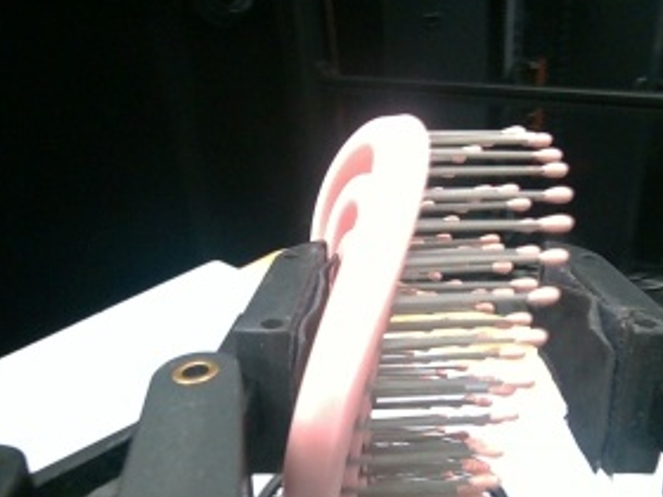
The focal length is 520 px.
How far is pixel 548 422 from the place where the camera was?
0.316 meters

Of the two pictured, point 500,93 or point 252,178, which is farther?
point 252,178

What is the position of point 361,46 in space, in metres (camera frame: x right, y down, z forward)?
(0.076, -0.503, 1.275)

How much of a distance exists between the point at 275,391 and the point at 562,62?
186.1cm

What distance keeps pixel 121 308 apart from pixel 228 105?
905 mm

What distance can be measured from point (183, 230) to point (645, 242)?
1470mm

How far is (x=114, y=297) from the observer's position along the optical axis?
4.096 ft

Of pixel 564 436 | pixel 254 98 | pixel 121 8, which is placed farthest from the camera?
pixel 254 98

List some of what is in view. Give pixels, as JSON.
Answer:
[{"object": "pink hairbrush", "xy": [363, 320]}]

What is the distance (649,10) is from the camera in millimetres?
1179

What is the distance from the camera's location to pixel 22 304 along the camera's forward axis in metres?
1.120

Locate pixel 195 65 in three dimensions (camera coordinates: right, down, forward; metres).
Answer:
(-0.308, -0.423, 1.224)

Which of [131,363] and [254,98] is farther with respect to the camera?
[254,98]

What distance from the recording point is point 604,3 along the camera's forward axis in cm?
136.2

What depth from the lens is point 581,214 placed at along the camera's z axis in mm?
1692

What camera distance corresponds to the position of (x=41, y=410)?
383 mm

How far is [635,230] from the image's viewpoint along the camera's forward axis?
55.47 inches

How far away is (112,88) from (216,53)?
0.256 m
